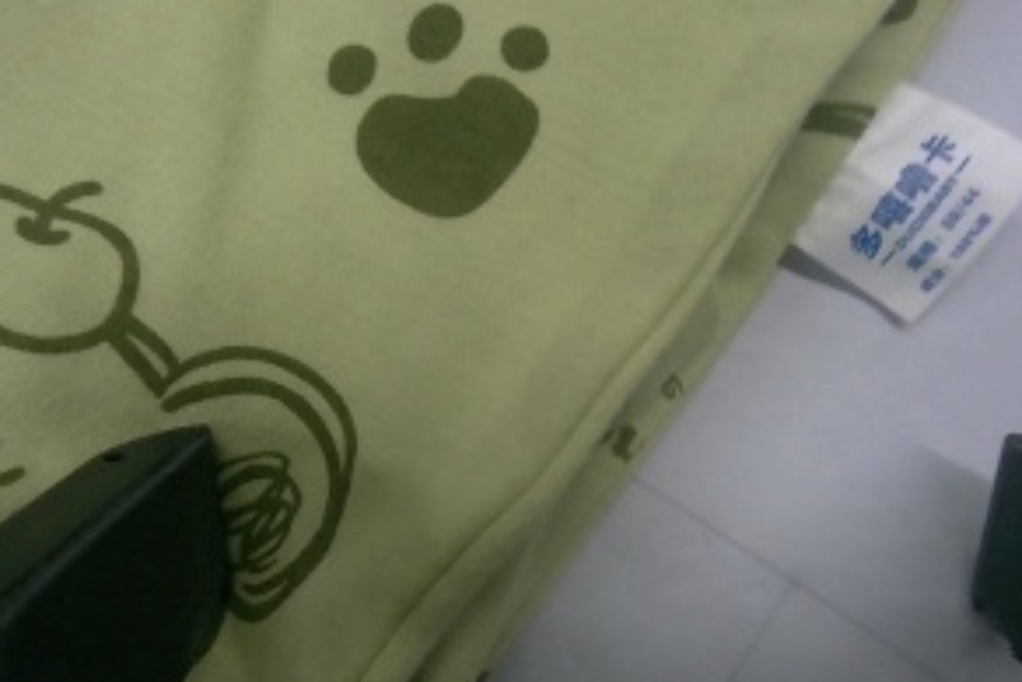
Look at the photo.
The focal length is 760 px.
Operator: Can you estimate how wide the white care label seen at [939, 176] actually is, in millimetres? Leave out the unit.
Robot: 21
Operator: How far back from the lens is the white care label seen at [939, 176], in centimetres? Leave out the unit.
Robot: 10.0
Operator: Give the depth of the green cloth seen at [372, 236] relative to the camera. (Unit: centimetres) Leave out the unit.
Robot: 8.9
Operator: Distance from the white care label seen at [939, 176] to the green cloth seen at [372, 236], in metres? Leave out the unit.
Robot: 0.074
